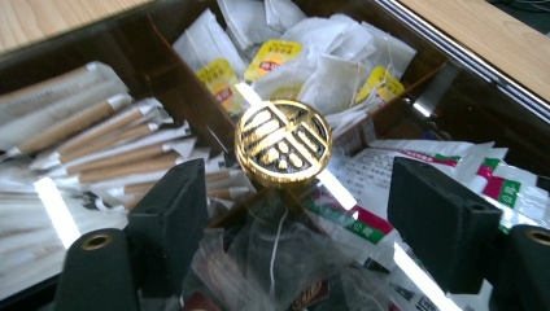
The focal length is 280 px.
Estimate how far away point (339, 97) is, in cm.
15.8
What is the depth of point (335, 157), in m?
0.15
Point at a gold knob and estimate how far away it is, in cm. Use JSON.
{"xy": [283, 143], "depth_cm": 9.2}
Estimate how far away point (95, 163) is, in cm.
13.0
